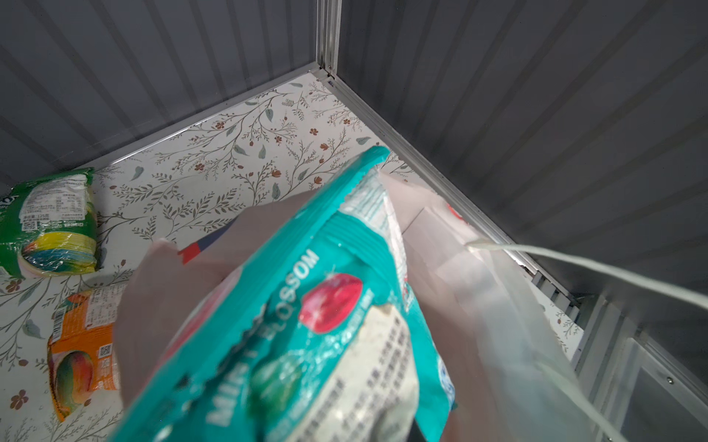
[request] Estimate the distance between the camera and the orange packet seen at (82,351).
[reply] About 27.3 centimetres.
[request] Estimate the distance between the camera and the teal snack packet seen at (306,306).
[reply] About 6.0 centimetres.
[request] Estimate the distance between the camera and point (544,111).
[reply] About 34.6 centimetres.
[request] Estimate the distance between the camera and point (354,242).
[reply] About 7.3 centimetres.
